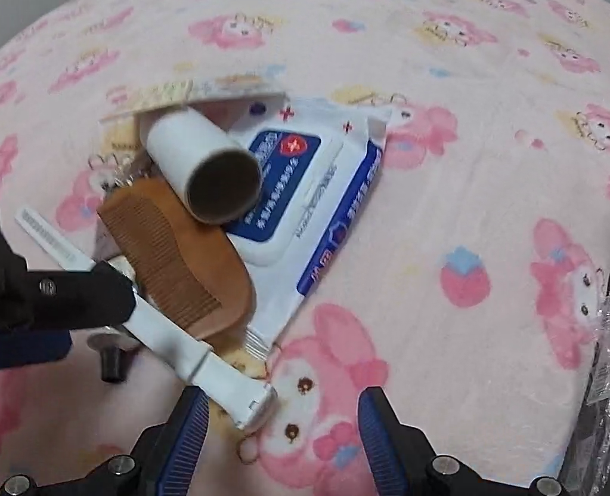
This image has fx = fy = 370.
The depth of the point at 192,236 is 18.2 centimeters.
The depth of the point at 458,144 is 22.9 centimeters.
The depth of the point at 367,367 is 15.5 centimeters.
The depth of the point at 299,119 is 22.6 centimeters.
